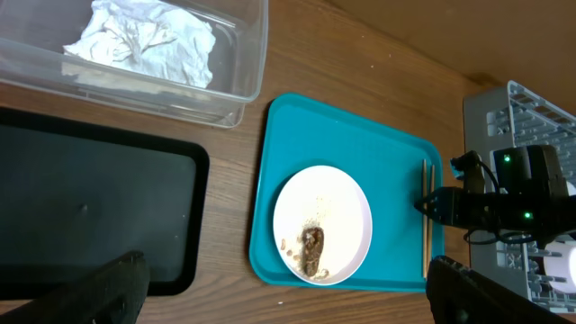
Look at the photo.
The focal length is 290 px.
Closer to the jaws, the teal tray located at column 319, row 135 or is it the black tray located at column 103, row 184?
A: the black tray
B: the teal tray
A: the black tray
What is the distance between the camera and the round white plate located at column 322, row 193?
A: 48.4 cm
B: 27.3 cm
A: 48.4 cm
Would a move to the left bring the gripper in line with the round white plate?
A: No
B: Yes
A: No
